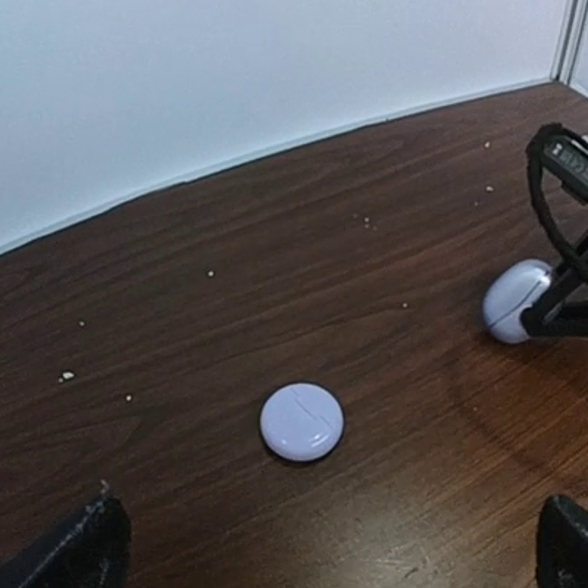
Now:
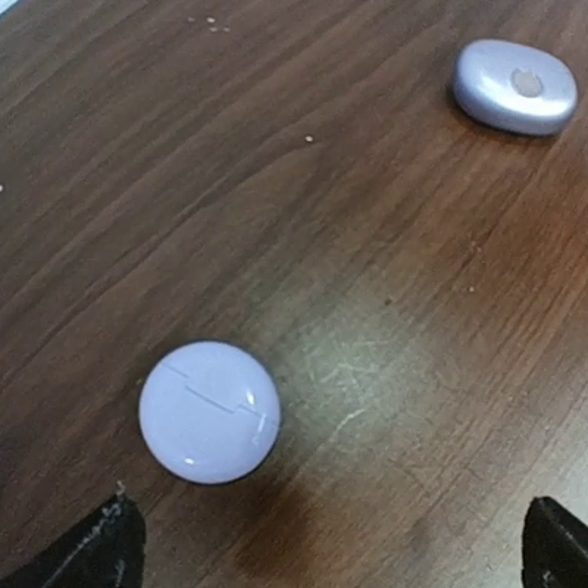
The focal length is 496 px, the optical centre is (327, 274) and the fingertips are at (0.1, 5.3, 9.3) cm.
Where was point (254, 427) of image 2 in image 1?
[326, 433]
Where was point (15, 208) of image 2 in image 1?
[219, 287]
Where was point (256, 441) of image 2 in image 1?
[325, 441]
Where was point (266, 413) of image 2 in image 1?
[335, 429]
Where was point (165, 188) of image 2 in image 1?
[314, 307]
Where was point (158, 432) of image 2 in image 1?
[270, 419]
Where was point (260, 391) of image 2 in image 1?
[336, 417]
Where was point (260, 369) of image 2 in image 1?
[339, 409]
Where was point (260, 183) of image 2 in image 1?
[369, 321]
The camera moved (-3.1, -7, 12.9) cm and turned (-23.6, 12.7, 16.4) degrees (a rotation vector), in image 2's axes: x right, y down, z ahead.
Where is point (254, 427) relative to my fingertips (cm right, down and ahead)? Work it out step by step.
Same point in image 1: (326, 433)
Lens distortion: small
Without the rotation = (326, 433) rotated by (23.6, -12.7, -16.4) degrees = (232, 236)
Shift in y = 236 - 427 = -191 px
Pixels from centre = 236 - 274 = -38 px
Depth = (focal length * move down - pixels from centre * move ahead) / shift = (496 * (-7) - (-38) * 12.9) / (-191) = (-3472 - (-490.2)) / (-191) = -2981.8 / (-191) = 15.6 cm
Right of the camera: about -2.4 cm
Down from the camera: about 5.0 cm
Offset = (right, down, depth) - fingertips = (-2.4, 5.0, 15.6) - (0.1, 5.3, 9.3) = (-2.5, -0.3, 6.3) cm
Would closing now pinch that exact spot? no
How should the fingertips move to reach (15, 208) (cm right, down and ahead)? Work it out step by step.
Same point in image 1: (219, 287)
Lens distortion: too large to triangulate
Estimated depth: about 20.2 cm
Right of the camera: about -14.8 cm
Down from the camera: about -3.1 cm
Offset = (right, down, depth) - fingertips = (-14.8, -3.1, 20.2) - (0.1, 5.3, 9.3) = (-14.9, -8.4, 10.9) cm
Would closing now pinch that exact spot? no
